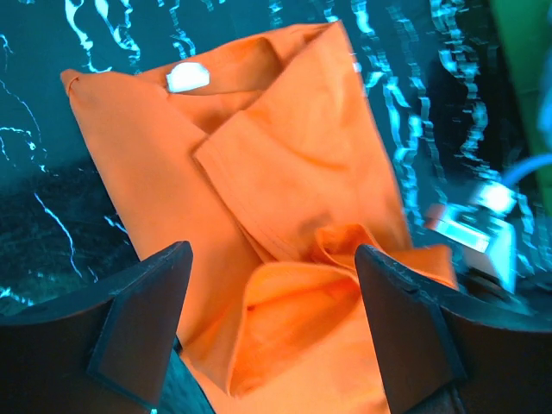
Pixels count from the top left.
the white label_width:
0.020 m
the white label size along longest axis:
0.029 m
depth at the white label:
0.221 m
